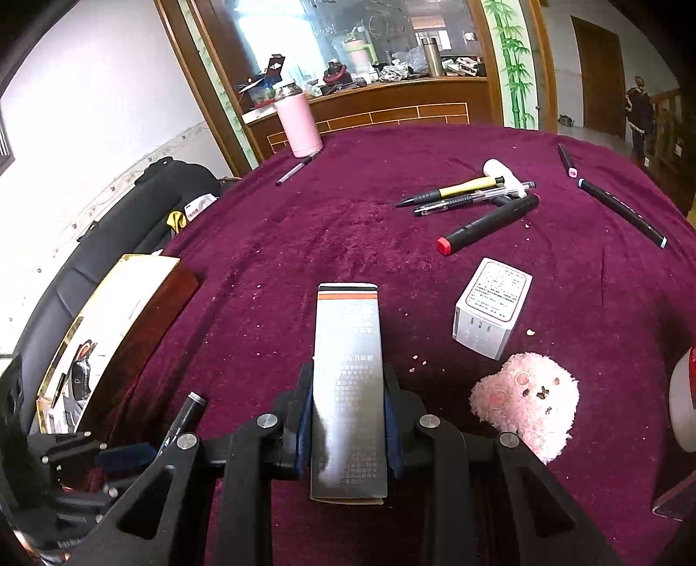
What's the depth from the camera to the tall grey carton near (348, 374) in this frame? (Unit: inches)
approximately 4.0 in

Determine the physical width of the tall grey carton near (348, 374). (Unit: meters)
approximately 0.027 m

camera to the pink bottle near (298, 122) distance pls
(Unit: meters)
approximately 0.450 m

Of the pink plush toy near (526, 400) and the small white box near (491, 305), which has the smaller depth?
the pink plush toy

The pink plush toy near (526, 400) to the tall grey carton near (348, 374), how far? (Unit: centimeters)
approximately 8.4 cm

